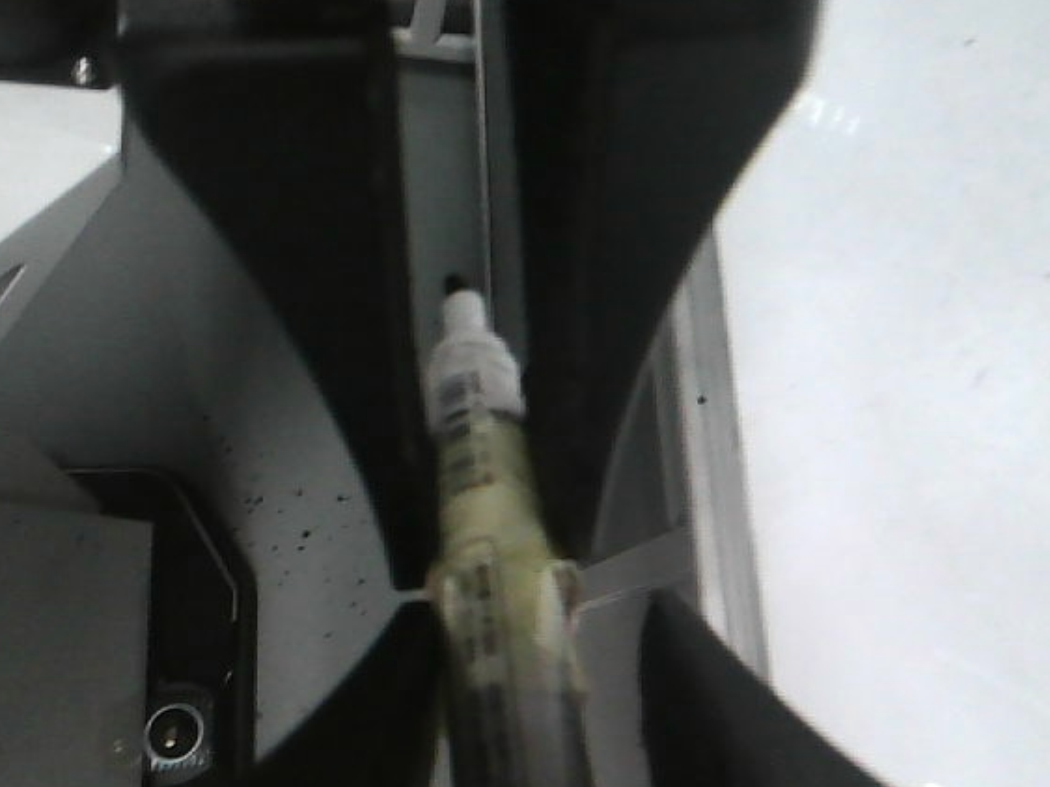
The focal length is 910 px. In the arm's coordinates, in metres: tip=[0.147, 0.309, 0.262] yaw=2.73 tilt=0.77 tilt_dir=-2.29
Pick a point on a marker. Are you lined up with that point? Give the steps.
Marker: at (482, 474)
Spot straight below the gripper: (559, 665)
Gap right in the image ≈ -0.012 m
Gap up in the image ≈ 0.021 m
Image right, in the arm's axes = (cos(yaw), sin(yaw)) = (cos(2.73), sin(2.73)) = (-0.916, 0.400)
Image up, in the arm's axes = (-sin(yaw), cos(yaw)) = (-0.400, -0.916)
Move = gap right × image right + gap up × image up = -0.012 × (-0.916, 0.400) + 0.021 × (-0.400, -0.916) = (0.003, -0.024) m
Goal = tip + move = (0.147, 0.309) + (0.003, -0.024) = (0.150, 0.285) m
Length of the move = √(0.003² + (-0.024)²) = 0.024 m
Lined up (within 0.02 m)? 0.024 ≥ 0.02, so no
